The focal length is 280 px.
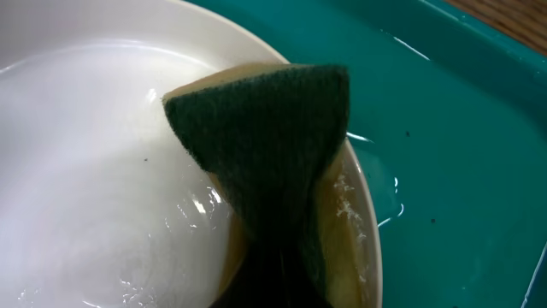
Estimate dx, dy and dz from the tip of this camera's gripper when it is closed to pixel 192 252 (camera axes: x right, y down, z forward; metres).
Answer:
(-0.030, 0.004, 0.011)

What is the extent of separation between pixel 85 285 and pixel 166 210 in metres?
0.039

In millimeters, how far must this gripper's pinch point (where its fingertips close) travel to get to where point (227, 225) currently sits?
21

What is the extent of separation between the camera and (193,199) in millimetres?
109

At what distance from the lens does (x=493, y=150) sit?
4.56 inches

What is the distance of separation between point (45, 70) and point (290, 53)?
99 mm

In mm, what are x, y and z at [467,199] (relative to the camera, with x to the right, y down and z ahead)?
(81, 19, 113)

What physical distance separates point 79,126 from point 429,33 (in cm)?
14.8

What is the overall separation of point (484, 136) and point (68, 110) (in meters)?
0.172

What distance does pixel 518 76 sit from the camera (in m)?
0.111

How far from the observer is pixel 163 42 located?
0.114 metres

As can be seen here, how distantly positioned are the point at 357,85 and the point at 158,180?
9.0 centimetres

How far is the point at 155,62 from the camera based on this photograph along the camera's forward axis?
11.4cm

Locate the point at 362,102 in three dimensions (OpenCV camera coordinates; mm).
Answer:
(38, -21, 116)

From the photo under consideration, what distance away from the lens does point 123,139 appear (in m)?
0.111

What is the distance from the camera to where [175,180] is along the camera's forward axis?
110 mm

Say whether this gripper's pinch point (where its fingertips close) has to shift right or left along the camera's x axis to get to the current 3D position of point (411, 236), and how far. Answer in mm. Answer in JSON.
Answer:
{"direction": "right", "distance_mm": 56}

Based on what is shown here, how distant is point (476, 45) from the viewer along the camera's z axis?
0.111 meters

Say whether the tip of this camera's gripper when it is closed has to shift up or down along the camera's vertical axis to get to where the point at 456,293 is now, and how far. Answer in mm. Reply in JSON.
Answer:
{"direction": "down", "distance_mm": 21}

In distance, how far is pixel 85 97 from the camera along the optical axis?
11.2 centimetres

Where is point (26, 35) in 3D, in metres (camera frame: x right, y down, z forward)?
(-0.095, -0.045, 0.106)

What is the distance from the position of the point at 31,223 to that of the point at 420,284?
0.151m
